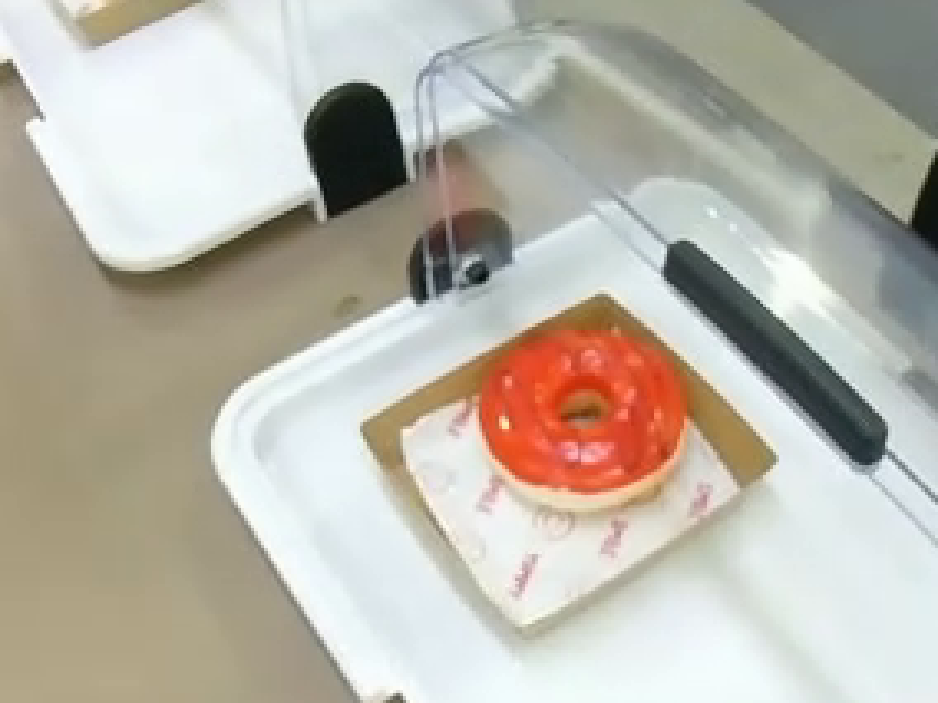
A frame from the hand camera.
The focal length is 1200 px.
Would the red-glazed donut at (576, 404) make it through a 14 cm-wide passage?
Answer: yes
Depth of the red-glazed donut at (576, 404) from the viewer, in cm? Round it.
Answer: approximately 54 cm
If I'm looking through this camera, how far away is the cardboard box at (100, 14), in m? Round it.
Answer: approximately 0.76 m
